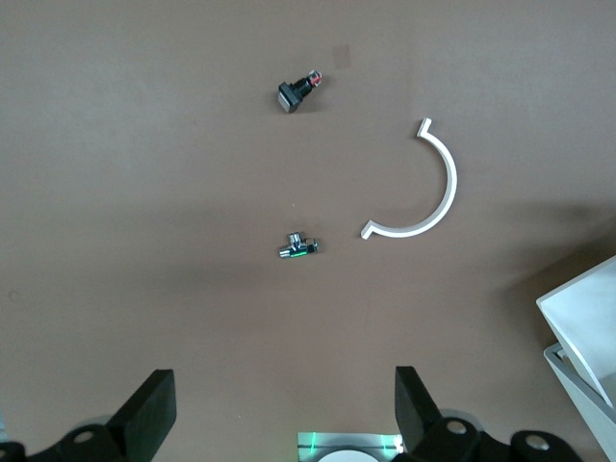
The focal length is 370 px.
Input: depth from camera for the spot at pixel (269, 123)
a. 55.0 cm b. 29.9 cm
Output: a. 55.0 cm
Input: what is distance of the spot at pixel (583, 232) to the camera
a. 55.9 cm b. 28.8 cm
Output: a. 55.9 cm
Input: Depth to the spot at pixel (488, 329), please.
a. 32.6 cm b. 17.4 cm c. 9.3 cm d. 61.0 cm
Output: d. 61.0 cm
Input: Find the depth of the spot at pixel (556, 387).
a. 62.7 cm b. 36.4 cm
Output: a. 62.7 cm
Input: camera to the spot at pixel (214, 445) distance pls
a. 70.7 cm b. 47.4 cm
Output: a. 70.7 cm
